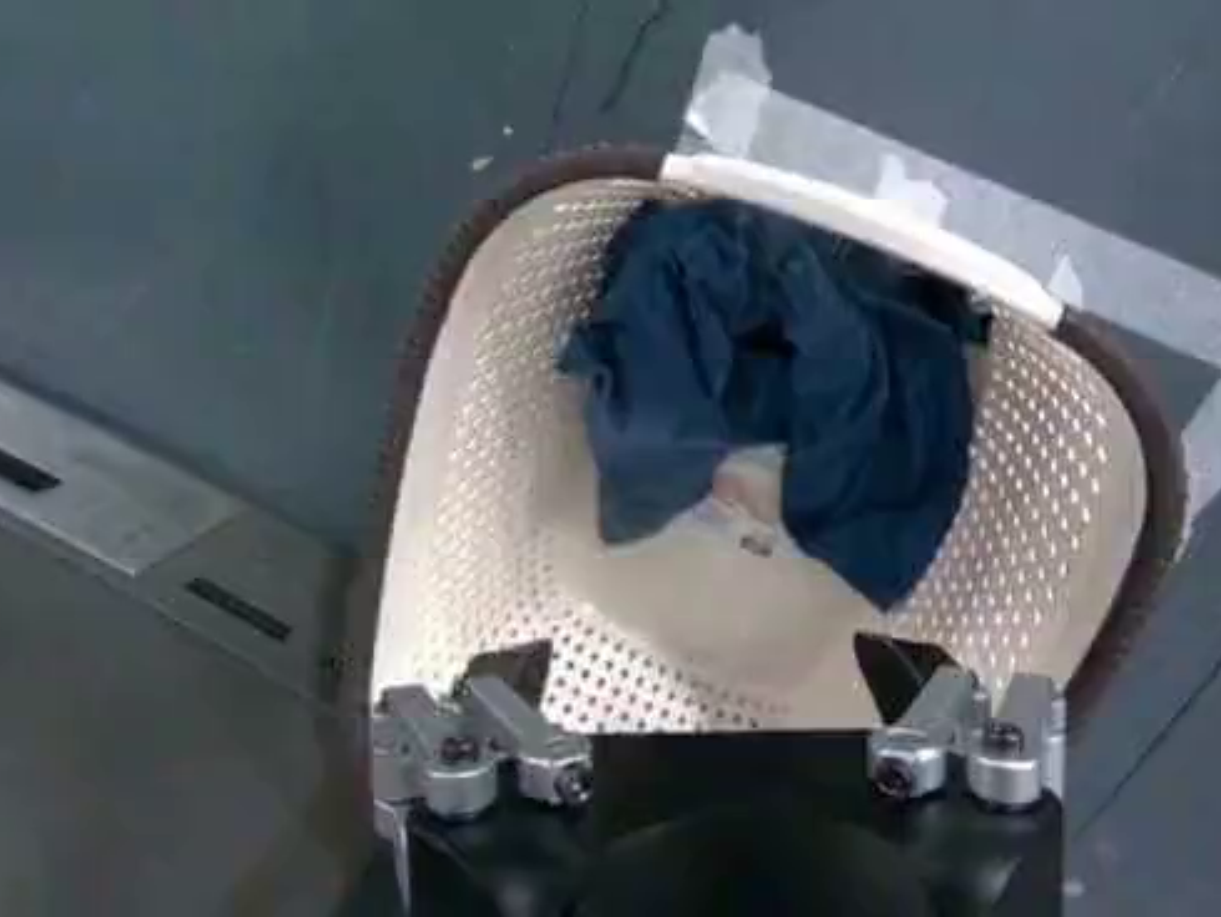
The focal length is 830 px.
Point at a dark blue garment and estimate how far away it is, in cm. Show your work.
Position in the image: (786, 375)
Endpoints: (564, 346), (968, 443)
Span in the image = √((968 - 564)² + (443 - 346)²) = 415 px
True span ≈ 21.5 cm
Depth = focal length · true span / span in the image = 830 · 21.5 / 415 = 43.0 cm
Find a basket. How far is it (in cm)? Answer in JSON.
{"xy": [502, 447], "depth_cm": 41.1}
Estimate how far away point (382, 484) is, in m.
0.34
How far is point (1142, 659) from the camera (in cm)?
51.1
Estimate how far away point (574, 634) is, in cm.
53.5
